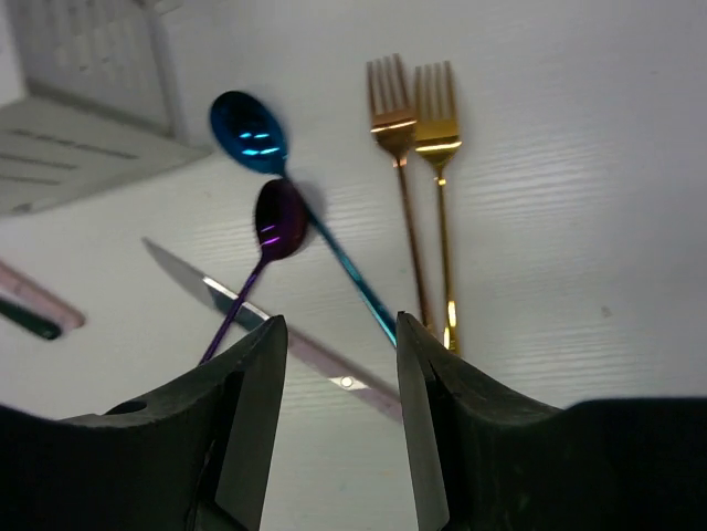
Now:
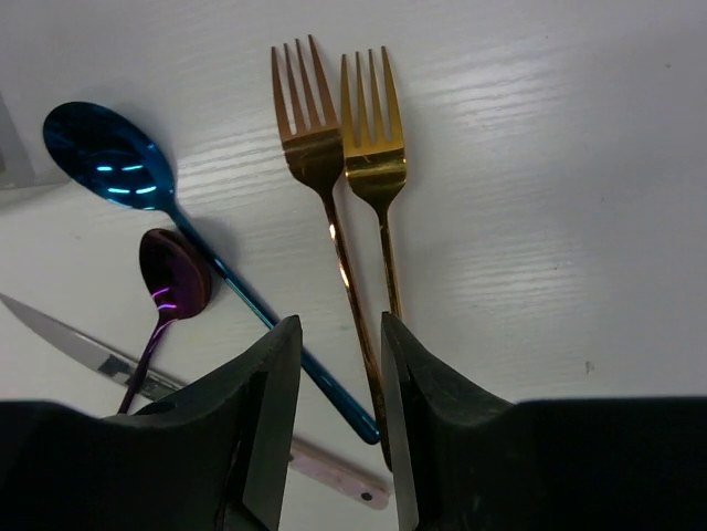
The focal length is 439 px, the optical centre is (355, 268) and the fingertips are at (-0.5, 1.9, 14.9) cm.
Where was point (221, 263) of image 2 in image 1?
[313, 214]
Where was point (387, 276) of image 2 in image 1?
[440, 229]
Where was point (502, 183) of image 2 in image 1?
[533, 154]
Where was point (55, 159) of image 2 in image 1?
[212, 129]
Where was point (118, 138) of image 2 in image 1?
[256, 115]
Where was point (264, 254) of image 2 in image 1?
[346, 206]
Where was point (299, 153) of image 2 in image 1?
[383, 132]
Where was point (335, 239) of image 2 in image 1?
[402, 197]
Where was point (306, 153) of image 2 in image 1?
[387, 132]
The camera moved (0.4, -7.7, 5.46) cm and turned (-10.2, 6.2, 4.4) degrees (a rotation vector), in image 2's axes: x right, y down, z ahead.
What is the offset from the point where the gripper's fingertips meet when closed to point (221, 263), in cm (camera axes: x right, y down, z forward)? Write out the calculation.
Same point in image 1: (313, 214)
Lens distortion: small
Without the rotation = (313, 214) rotated by (10.2, -6.2, -4.4) degrees = (254, 136)
Disparity in y = 136 - 263 = -127 px
Pixels from centre = 136 - 268 = -132 px
Depth = (focal length * move down - pixels from centre * move ahead) / disparity = (439 * (-7.7) - (-132) * 5.46) / (-127) = (-3380.3 - (-720.72)) / (-127) = -2659.58 / (-127) = 20.9 cm
Right of the camera = (x - centre x) * depth / focal length = (221 - 355) * 20.9 / 439 = -6.4 cm
Down from the camera = (y - centre y) * depth / focal length = (263 - 268) * 20.9 / 439 = -0.2 cm
From the fingertips = (right, down, depth) - fingertips = (-6.4, -0.2, 20.9) - (-0.5, 1.9, 14.9) = (-5.9, -2.1, 6.0) cm
Between the fingers? no
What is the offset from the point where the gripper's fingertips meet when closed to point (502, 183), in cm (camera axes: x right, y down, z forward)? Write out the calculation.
Same point in image 1: (533, 154)
Lens distortion: small
Without the rotation = (533, 154) rotated by (10.2, -6.2, -4.4) degrees = (477, 59)
Disparity in y = 59 - 183 = -124 px
Pixels from centre = 59 - 268 = -209 px
Depth = (focal length * move down - pixels from centre * move ahead) / disparity = (439 * (-7.7) - (-209) * 5.46) / (-124) = (-3380.3 - (-1141.14)) / (-124) = -2239.16 / (-124) = 18.1 cm
Right of the camera = (x - centre x) * depth / focal length = (502 - 355) * 18.1 / 439 = 6.1 cm
Down from the camera = (y - centre y) * depth / focal length = (183 - 268) * 18.1 / 439 = -3.5 cm
From the fingertips = (right, down, depth) - fingertips = (6.1, -3.5, 18.1) - (-0.5, 1.9, 14.9) = (6.6, -5.4, 3.2) cm
Between the fingers? no
